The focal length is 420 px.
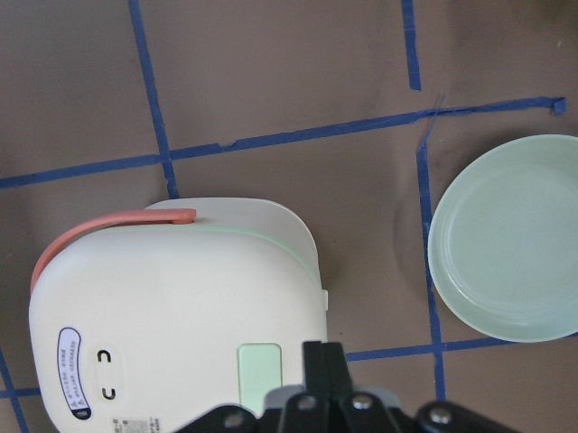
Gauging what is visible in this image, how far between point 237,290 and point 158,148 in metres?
0.22

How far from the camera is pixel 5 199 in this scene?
425 mm

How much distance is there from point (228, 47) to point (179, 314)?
0.25 m

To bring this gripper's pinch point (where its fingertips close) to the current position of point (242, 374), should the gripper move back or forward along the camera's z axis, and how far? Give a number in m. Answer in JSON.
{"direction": "forward", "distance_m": 0.086}

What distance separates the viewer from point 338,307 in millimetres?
432

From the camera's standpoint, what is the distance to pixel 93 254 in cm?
24.4

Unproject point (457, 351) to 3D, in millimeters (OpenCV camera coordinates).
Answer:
(170, 144, 436)

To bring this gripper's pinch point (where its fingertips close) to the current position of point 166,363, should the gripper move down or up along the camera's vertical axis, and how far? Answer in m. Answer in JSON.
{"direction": "down", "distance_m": 0.029}

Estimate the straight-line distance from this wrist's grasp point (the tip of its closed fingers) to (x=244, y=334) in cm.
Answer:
9.1

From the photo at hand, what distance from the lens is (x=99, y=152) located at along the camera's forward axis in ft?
1.34

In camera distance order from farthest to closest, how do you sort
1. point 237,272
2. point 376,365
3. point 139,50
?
point 376,365, point 139,50, point 237,272

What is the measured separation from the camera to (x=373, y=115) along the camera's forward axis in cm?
38.7

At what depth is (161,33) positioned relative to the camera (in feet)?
1.25

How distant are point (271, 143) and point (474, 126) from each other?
0.620 feet

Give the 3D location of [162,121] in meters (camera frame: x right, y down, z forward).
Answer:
(-0.126, -0.088, 0.398)

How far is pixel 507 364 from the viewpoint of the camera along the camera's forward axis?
17.19 inches

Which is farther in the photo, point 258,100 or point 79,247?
point 258,100

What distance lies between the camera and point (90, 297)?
0.793ft

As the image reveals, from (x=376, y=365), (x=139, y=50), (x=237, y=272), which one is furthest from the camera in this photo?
(x=376, y=365)

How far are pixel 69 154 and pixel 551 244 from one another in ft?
1.56

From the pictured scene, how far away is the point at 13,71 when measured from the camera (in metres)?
0.39

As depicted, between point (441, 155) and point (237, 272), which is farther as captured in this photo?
point (441, 155)

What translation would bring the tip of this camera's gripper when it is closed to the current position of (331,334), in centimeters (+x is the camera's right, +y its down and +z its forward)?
(2.9, 6.7, 28.0)

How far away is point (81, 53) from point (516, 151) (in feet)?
1.33

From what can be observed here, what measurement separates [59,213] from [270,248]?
0.29m

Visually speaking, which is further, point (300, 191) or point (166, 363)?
point (300, 191)

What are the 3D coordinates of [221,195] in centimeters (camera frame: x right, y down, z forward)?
(-7.2, -1.8, 41.2)
